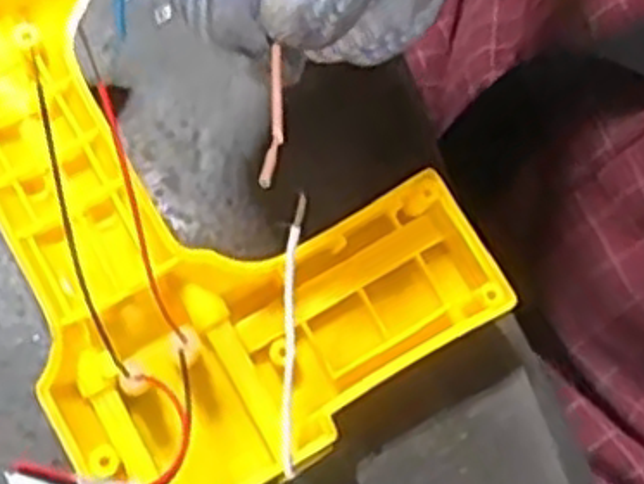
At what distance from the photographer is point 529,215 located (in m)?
0.403

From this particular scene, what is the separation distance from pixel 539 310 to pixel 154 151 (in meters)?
0.182

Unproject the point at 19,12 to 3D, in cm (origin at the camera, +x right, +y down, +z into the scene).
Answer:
(-8.5, -6.4, 27.5)

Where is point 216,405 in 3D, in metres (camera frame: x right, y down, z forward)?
(-0.029, 0.043, 0.277)

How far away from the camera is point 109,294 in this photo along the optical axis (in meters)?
0.268

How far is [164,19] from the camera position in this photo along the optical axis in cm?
31.5

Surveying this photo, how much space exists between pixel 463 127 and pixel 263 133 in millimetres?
109

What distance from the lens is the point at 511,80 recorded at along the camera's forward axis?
38.0cm

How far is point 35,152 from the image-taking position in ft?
0.901

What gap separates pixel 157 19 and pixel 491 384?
151mm

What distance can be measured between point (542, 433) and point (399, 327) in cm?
4.9

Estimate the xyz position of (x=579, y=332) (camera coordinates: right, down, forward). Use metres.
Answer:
(0.098, 0.034, 0.397)

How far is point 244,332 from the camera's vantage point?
0.279 m

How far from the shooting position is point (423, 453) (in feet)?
0.933

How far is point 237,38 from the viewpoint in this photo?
0.218 m

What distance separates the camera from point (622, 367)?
15.60 inches
